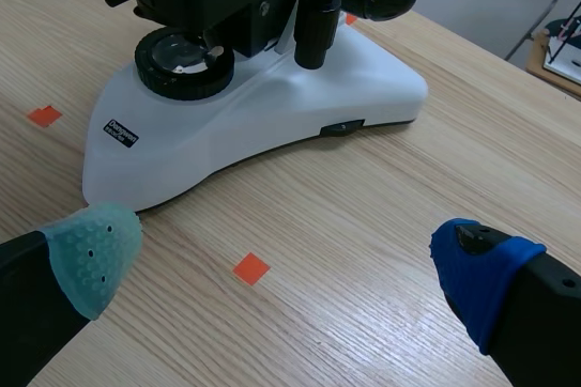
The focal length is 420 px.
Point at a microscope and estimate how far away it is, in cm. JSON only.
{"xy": [254, 67], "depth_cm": 30.0}
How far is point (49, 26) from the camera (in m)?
0.389
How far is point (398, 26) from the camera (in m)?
0.486
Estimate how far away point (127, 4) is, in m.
0.423
